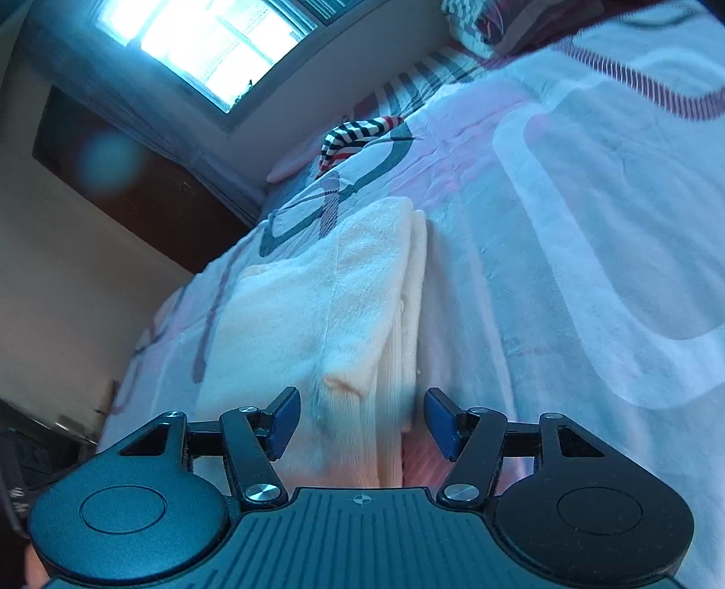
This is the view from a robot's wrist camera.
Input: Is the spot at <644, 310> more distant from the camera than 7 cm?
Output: yes
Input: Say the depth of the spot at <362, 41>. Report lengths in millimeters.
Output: I'd say 1353 mm.
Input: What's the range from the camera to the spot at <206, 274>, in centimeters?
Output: The camera is 59.8 cm from the spot at <206, 274>.
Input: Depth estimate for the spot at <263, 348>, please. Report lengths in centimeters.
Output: I'd say 23.1 cm.
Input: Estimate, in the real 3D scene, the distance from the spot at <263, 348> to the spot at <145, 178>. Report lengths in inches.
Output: 94.2 in
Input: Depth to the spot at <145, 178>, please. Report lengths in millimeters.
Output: About 1883 mm from the camera.
